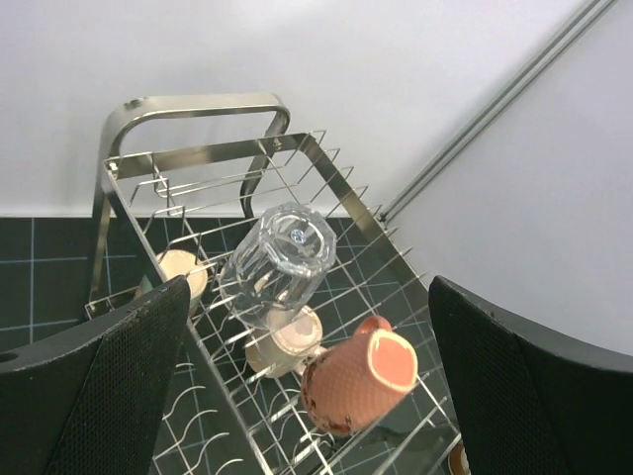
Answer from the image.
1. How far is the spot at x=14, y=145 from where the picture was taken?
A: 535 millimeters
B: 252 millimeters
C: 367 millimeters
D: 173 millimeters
A
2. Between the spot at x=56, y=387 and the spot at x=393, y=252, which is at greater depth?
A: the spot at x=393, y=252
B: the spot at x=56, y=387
A
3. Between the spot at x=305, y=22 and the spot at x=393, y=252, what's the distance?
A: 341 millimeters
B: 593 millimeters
A
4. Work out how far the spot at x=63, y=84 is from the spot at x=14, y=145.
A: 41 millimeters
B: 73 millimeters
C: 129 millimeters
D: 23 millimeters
C
